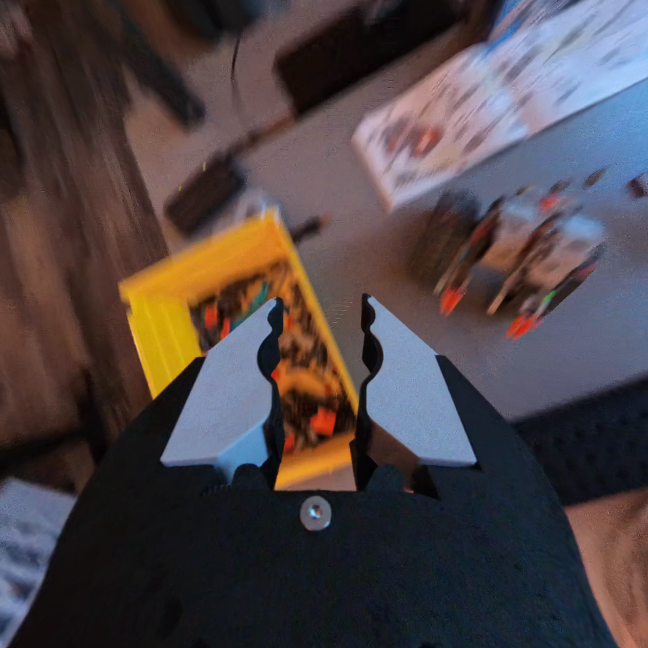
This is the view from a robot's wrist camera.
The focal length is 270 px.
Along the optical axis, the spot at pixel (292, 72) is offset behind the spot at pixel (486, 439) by 33.9 centimetres.
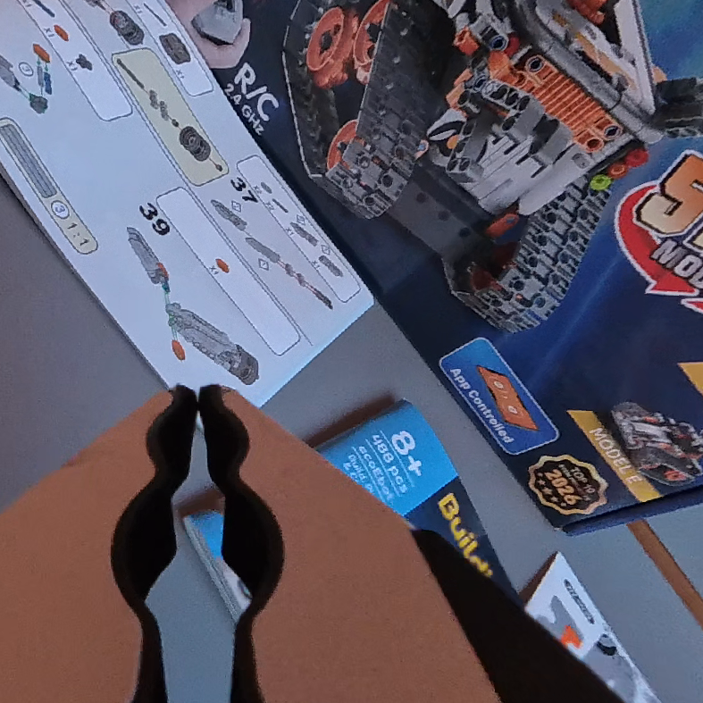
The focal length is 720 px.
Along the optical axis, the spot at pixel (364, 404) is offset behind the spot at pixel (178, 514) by 8.5 centimetres.
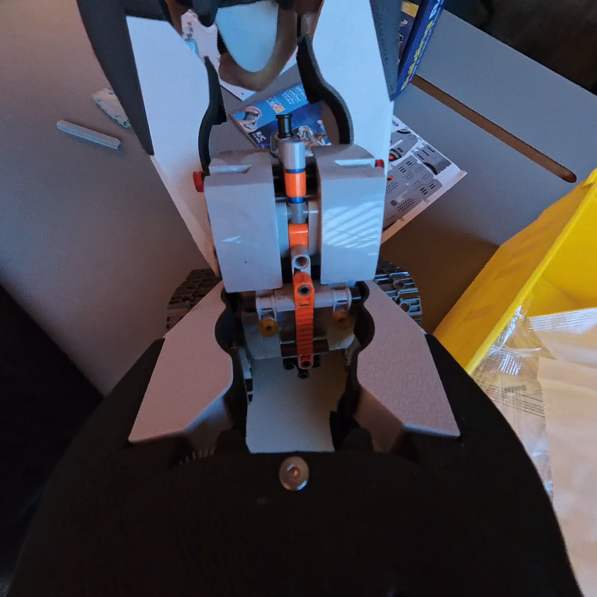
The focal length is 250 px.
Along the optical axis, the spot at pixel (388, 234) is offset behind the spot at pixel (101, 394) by 6.1 centimetres.
